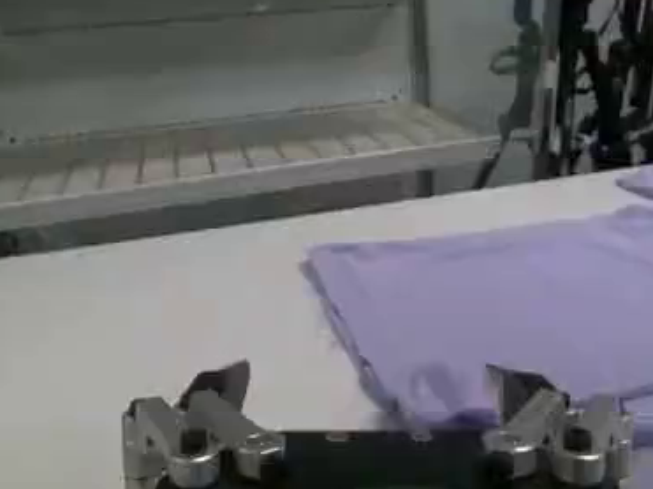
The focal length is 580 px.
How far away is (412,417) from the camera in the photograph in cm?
29.4

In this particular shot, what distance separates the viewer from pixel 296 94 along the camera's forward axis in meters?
1.244

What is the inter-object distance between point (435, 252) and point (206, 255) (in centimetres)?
19.0

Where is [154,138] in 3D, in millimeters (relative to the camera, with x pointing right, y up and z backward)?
(-332, 205, -1119)

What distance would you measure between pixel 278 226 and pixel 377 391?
9.87 inches

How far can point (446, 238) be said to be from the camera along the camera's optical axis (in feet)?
1.603

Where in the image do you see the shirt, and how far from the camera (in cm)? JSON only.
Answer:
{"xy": [648, 310], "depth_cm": 37.1}

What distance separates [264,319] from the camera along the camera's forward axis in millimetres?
393

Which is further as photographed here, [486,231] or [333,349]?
[486,231]

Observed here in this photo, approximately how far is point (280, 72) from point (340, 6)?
185 millimetres

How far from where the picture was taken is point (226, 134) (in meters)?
1.124

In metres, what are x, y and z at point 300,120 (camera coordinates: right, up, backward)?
(-0.053, 0.253, -1.180)

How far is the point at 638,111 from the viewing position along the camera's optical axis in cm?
118.7

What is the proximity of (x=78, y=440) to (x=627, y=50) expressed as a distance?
1.073m

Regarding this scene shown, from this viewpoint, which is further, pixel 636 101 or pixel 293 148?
pixel 636 101

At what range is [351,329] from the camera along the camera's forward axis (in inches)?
14.61

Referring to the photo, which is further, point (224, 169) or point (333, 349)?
point (224, 169)

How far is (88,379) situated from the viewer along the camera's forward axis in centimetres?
34.5
